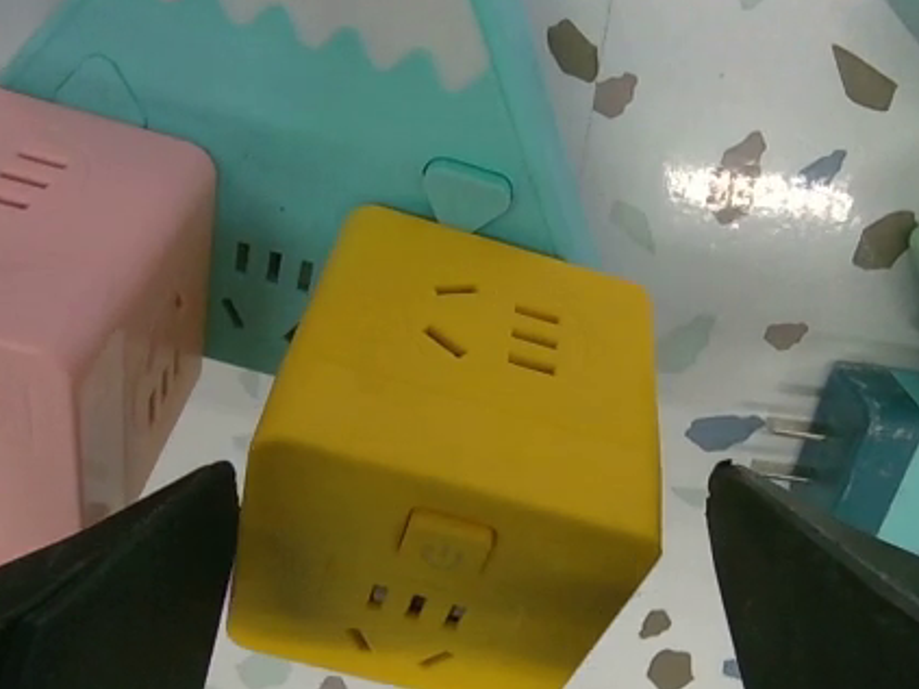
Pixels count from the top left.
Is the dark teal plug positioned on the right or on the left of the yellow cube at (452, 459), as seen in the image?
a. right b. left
a
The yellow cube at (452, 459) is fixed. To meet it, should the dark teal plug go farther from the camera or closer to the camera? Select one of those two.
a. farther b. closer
b
